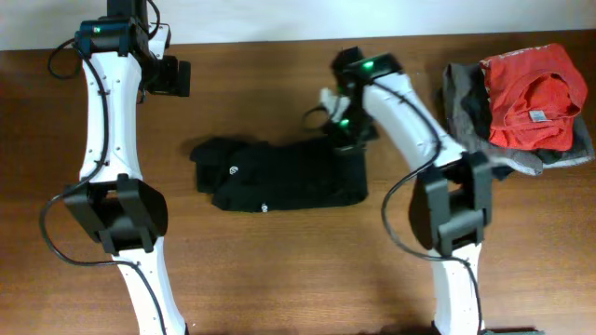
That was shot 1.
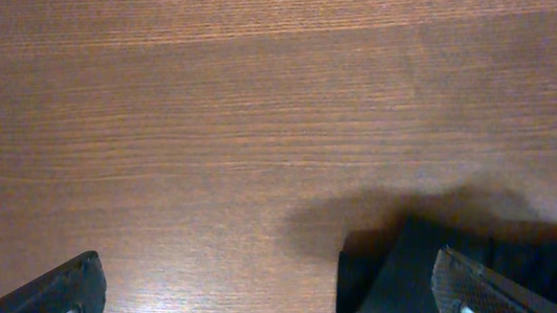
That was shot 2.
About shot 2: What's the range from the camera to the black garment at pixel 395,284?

22.9 cm

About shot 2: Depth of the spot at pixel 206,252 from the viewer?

28.5 cm

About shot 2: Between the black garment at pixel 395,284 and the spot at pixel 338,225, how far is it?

6.2 cm

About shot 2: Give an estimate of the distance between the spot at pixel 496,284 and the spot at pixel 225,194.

22.3 cm

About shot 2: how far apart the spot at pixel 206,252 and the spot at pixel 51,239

13.9 cm

